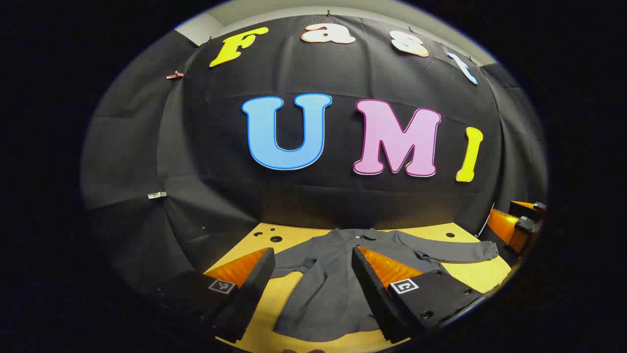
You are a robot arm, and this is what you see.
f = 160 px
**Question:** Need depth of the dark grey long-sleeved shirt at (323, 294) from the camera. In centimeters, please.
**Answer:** Roughly 30.6 cm from the viewpoint.

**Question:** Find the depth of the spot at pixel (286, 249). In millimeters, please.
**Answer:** It's roughly 536 mm from the lens.

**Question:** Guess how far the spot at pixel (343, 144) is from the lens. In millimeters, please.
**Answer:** 524 mm from the camera.

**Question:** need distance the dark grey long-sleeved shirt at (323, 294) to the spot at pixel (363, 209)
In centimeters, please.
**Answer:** The distance is about 42.0 cm.

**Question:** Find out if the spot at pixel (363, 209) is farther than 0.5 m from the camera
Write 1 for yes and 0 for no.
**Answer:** 1

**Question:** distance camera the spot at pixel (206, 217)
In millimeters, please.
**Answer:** Maybe 683 mm.

